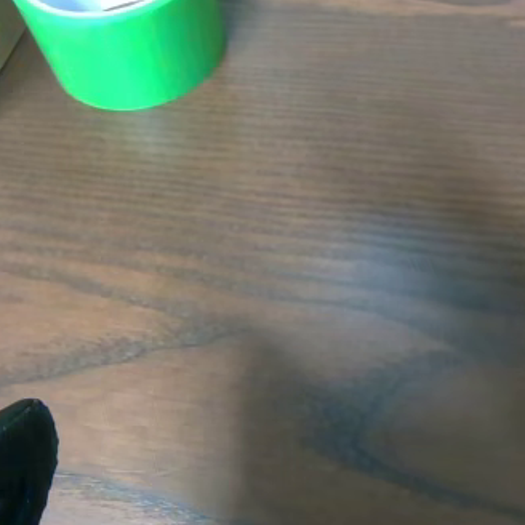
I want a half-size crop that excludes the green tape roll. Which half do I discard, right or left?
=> left
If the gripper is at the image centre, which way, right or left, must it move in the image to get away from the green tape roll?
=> right
